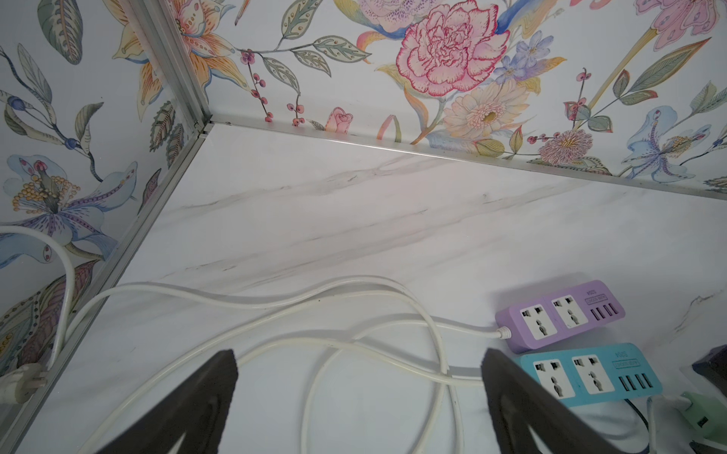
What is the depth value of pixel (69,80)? ~31 centimeters.
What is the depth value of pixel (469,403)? ~28 centimeters.
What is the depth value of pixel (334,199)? ~41 centimeters.
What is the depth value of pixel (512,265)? ~38 centimeters.
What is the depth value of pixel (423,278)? ~35 centimeters.
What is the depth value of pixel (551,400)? ~7 centimeters.
